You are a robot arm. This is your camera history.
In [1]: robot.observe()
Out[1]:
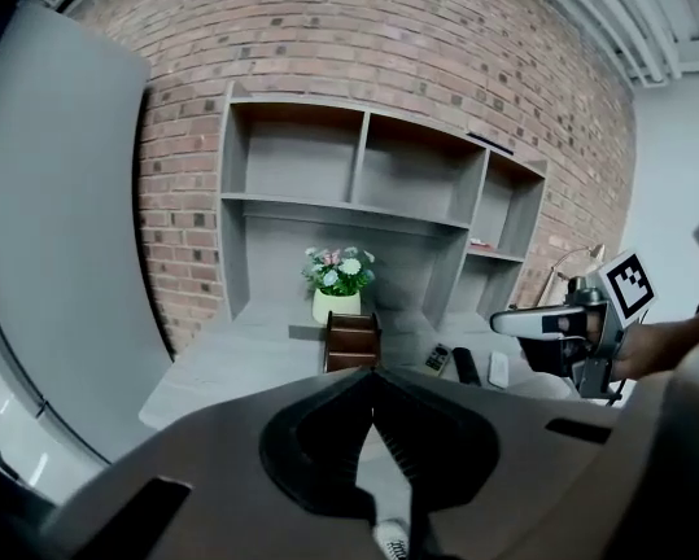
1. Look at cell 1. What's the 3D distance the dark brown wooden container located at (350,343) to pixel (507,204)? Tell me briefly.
Just about 27.9 inches.
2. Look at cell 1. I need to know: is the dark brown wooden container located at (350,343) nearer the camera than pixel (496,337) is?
yes
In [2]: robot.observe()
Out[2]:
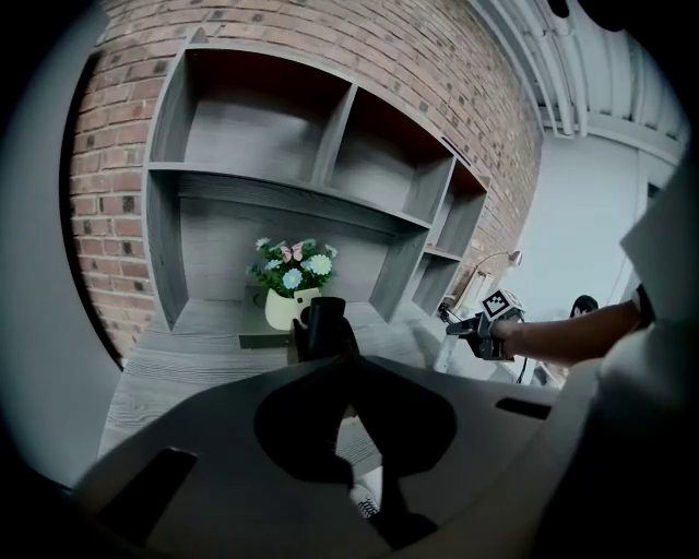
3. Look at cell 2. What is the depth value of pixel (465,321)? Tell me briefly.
Roughly 14.6 inches.
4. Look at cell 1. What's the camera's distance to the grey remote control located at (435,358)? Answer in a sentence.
I'd estimate 17.5 inches.
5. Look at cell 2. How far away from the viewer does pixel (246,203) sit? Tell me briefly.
13.1 inches from the camera.
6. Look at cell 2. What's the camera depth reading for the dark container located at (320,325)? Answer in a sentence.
The dark container located at (320,325) sits about 8.6 inches away.
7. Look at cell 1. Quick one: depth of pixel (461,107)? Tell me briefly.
Somewhere near 16.8 inches.
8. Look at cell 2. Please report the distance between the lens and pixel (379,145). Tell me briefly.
About 15.1 inches.
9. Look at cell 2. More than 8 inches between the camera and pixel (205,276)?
yes
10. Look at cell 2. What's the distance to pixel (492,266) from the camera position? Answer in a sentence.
The camera is 42.7 inches from pixel (492,266).
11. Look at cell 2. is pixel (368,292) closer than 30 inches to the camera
yes
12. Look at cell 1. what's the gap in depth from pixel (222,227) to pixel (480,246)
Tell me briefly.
5.6 inches, approximately.
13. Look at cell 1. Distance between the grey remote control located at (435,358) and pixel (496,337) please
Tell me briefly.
~12.2 inches
